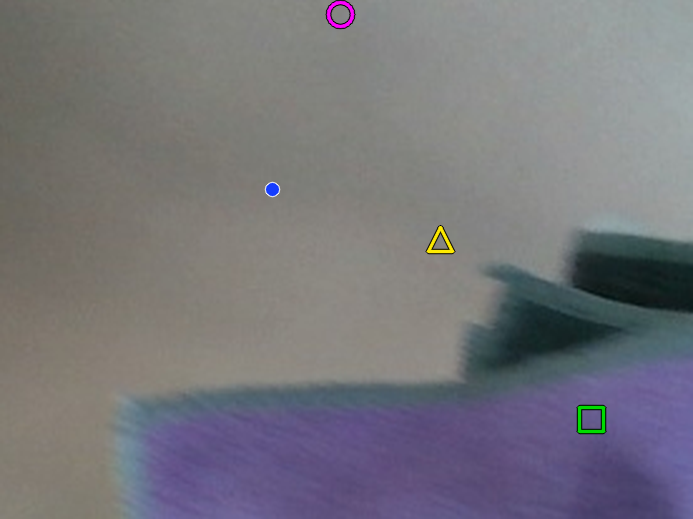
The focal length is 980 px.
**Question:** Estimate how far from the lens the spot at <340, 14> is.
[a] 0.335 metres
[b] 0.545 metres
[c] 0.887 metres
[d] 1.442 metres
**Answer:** b

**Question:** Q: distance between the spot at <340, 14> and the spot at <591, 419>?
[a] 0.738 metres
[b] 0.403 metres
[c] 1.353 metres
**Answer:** b

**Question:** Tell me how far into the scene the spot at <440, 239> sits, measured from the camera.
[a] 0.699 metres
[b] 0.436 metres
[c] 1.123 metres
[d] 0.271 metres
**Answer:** a

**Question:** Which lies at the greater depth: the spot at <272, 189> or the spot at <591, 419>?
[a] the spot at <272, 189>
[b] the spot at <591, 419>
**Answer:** a

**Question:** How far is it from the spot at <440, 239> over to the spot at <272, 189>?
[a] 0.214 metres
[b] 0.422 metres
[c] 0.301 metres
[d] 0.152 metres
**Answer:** d

